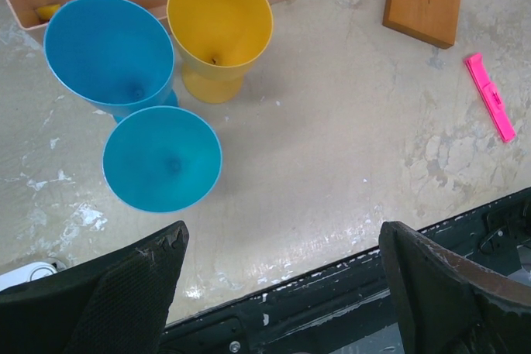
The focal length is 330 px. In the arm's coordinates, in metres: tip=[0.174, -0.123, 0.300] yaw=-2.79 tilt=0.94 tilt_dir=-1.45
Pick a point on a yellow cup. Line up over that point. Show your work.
Yellow cup: pixel (217, 11)
Where the gripper would land: (230, 207)
Error right in the image: about -0.028 m
Error up in the image: about 0.190 m
Image right, in the arm's axes = (cos(yaw), sin(yaw)) = (cos(-2.79), sin(-2.79)) = (-0.939, -0.344)
Image up, in the arm's axes = (-sin(yaw), cos(yaw)) = (0.344, -0.939)
Move = error right * image right + error up * image up = -0.028 * (-0.939, -0.344) + 0.190 * (0.344, -0.939) = (0.092, -0.169) m
Goal = tip + move = (0.174, -0.123) + (0.092, -0.169) = (0.266, -0.292) m
Length of the move = sqrt(0.092^2 + (-0.169)^2) = 0.192 m
Lined up to begin with (within 0.02 m)? 0.192 >= 0.02, so no
